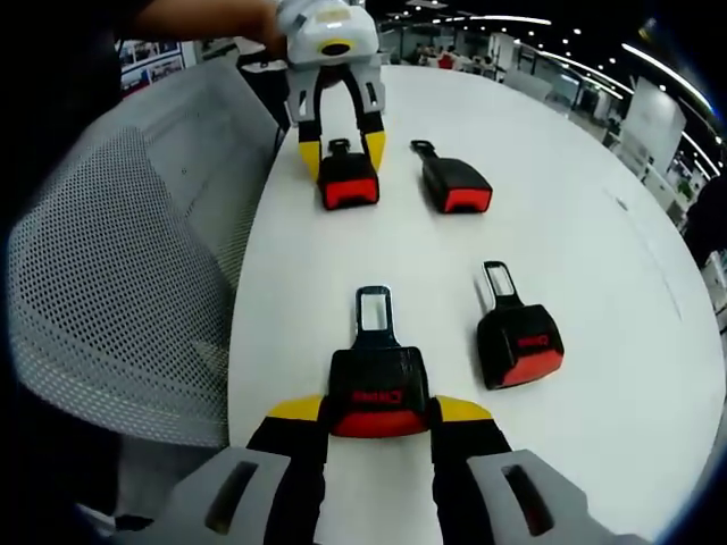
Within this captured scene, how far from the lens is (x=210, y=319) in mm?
159

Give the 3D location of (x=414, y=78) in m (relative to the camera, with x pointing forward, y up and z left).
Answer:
(0.664, 0.770, -0.167)

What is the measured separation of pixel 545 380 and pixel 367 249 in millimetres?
169

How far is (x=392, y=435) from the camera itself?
0.101m

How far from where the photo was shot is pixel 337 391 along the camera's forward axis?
109 mm

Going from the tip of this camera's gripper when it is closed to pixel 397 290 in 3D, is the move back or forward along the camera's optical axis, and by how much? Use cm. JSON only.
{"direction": "forward", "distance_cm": 4.2}

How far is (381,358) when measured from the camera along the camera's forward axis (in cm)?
12.0

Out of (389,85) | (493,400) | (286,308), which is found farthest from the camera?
(389,85)

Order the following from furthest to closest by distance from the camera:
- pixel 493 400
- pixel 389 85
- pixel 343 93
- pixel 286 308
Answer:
1. pixel 389 85
2. pixel 343 93
3. pixel 286 308
4. pixel 493 400

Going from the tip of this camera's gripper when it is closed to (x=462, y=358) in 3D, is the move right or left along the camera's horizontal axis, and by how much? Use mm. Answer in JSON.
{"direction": "right", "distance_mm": 55}

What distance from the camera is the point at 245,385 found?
0.131 m

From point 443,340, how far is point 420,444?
0.222ft

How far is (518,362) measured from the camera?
108mm

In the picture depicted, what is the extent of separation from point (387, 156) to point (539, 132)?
18.62 inches

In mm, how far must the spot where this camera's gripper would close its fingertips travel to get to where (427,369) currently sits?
34

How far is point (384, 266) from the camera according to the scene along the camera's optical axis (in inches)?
7.05

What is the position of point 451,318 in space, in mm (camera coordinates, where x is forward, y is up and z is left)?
(155, -25, -55)

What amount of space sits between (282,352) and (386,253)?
0.346ft

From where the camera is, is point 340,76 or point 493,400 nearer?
point 493,400

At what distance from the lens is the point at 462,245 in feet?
0.622

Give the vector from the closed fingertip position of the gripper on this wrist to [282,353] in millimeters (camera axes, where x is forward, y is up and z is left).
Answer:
(18, 15, 61)

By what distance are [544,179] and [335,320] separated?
0.346 meters

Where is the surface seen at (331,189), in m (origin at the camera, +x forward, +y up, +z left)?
(0.195, 0.080, 0.033)

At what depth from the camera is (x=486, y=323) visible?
5.34 inches

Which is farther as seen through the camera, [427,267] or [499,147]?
[499,147]

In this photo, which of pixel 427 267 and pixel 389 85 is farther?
pixel 389 85

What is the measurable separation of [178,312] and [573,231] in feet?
1.287
